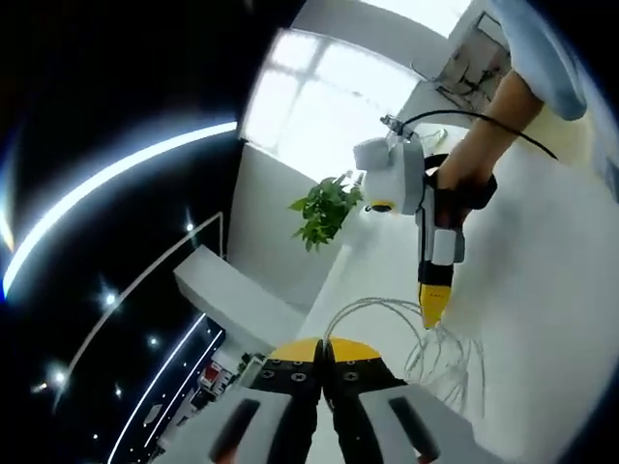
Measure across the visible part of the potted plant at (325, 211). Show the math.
Physical span ≈ 20.0 cm
Edge pixels: (307, 193), (341, 227)
Span in the image = √((341 − 307)² + (227 − 193)²) = 48 px
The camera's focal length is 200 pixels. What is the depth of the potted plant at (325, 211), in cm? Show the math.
Depth = focal length × physical span / span in the image = 200 × 20.0 / 48 = 83.3 cm
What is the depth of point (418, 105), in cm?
135.1
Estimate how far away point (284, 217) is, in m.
2.67
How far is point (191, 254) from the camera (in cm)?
255.8
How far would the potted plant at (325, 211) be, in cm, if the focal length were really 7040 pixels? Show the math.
Depth = focal length × physical span / span in the image = 7040 × 20.0 / 48 = 2933.3 cm
